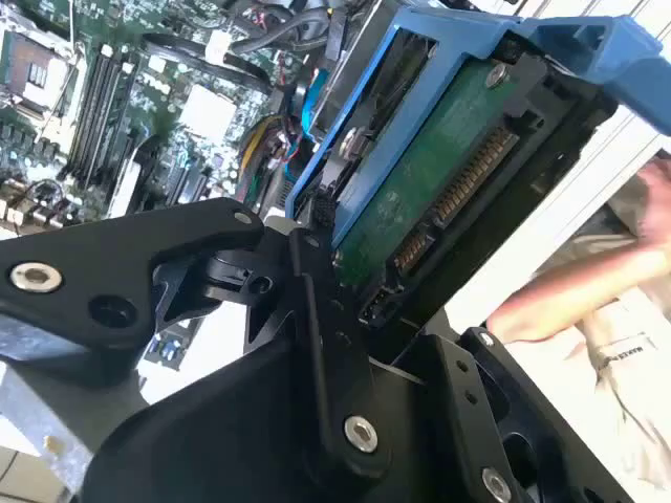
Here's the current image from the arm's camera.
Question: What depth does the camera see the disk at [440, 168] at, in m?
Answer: 0.101 m.

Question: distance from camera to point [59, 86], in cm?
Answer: 40.0 cm.

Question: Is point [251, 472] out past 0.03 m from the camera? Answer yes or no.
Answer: Yes.

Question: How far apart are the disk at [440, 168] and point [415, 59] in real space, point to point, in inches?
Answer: 2.4 in.

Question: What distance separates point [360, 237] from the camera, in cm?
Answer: 12.4 cm.

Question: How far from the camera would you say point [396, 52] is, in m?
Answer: 0.158 m.

